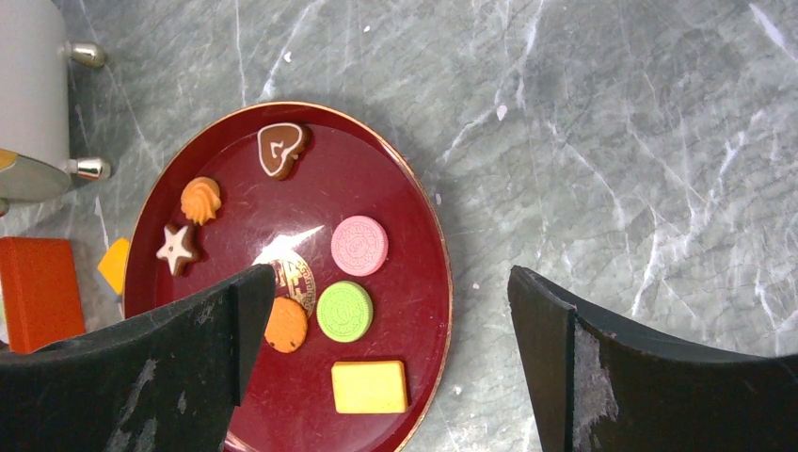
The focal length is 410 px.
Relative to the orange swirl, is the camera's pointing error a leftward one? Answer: No
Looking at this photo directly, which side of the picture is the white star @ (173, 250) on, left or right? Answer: Left
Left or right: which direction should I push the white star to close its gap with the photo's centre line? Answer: Right
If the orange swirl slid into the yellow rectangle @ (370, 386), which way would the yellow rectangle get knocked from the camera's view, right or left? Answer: Right
